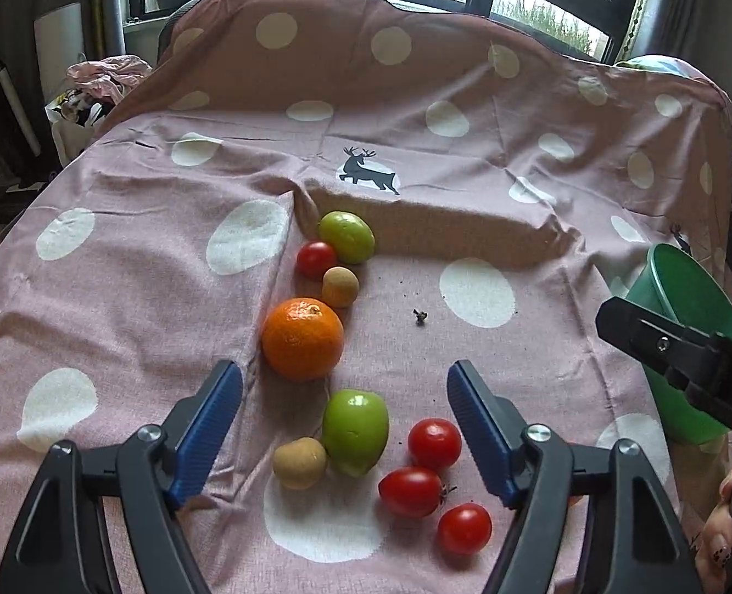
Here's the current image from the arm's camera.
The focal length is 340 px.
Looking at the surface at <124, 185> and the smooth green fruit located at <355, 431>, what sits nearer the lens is the smooth green fruit located at <355, 431>.
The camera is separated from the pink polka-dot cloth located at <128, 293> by 7.8 inches.
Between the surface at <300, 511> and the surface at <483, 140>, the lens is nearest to the surface at <300, 511>.
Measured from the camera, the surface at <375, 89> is 17.3 inches away.
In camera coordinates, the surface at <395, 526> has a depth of 5.7 inches.
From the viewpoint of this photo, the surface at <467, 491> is 6.3 inches away.
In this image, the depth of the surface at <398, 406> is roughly 7.5 inches.
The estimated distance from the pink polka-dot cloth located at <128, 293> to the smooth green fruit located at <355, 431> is 7.2 inches.
